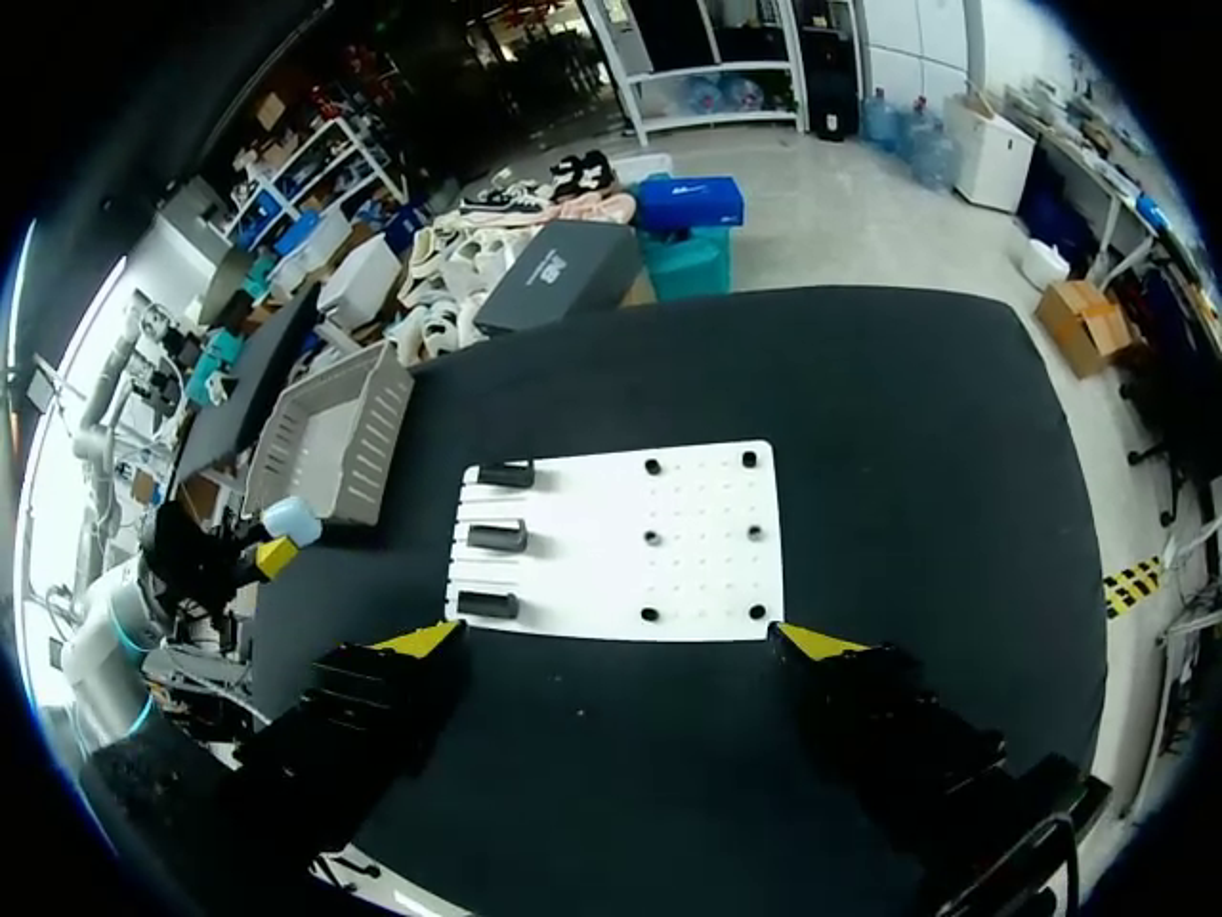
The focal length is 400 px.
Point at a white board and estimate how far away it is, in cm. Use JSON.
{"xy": [592, 568], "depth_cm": 32.2}
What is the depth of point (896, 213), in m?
1.318
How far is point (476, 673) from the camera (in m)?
0.324
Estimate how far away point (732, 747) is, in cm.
24.4
